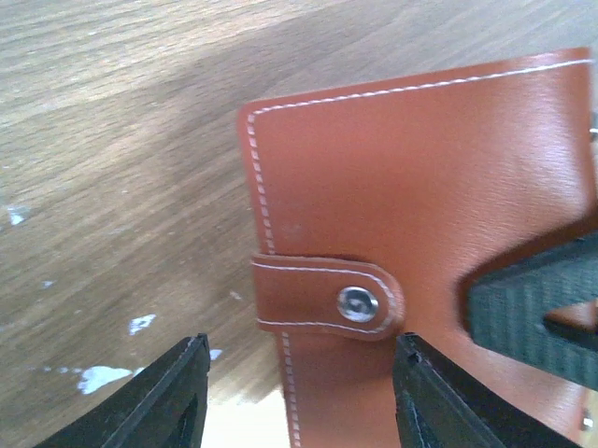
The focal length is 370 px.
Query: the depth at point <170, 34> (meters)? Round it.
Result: I'd say 0.13 m.
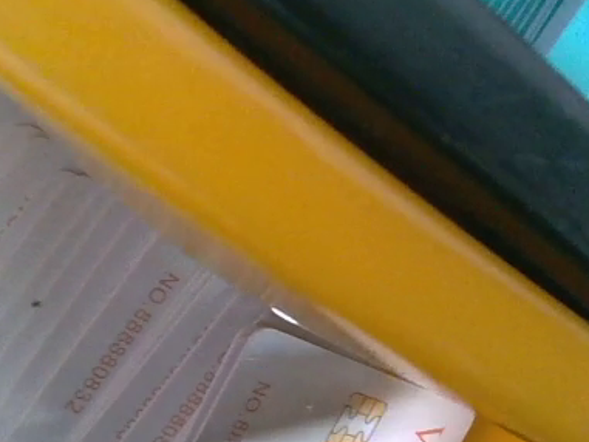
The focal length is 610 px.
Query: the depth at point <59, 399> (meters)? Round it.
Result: I'd say 0.10 m.
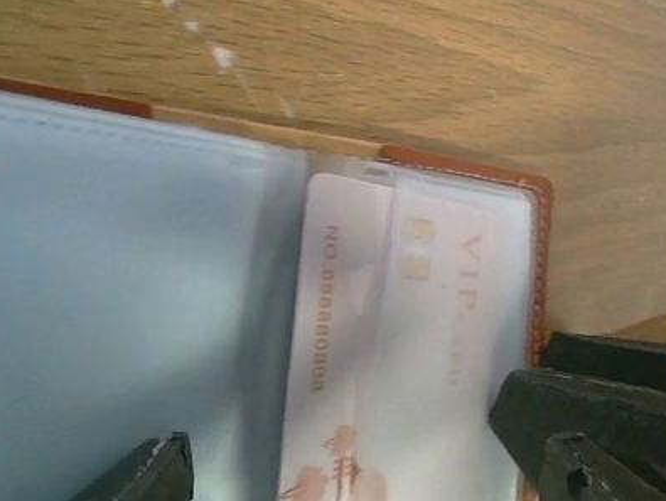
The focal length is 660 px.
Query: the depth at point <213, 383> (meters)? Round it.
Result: I'd say 0.11 m.
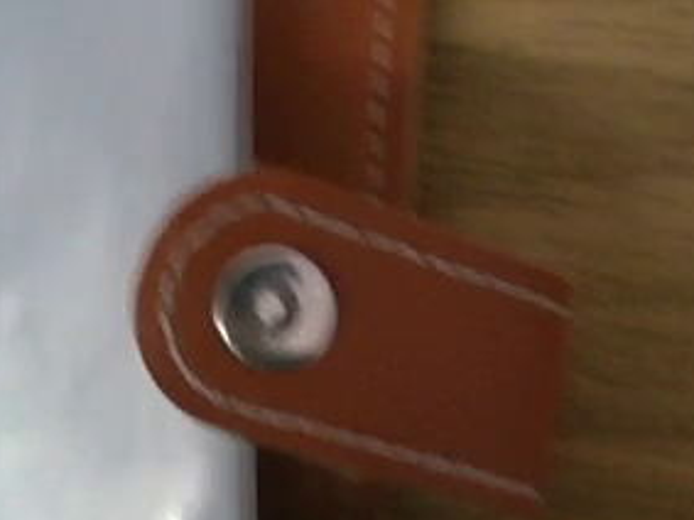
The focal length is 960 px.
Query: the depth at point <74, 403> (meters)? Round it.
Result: I'd say 0.10 m.
